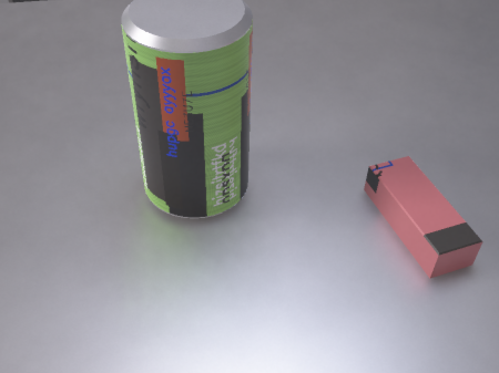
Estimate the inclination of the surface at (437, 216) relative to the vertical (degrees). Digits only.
90
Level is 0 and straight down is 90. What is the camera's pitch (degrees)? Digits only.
44
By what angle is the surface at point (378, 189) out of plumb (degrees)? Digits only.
1
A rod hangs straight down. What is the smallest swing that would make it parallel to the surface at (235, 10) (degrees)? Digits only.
90
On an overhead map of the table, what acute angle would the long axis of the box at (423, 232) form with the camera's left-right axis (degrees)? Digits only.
69
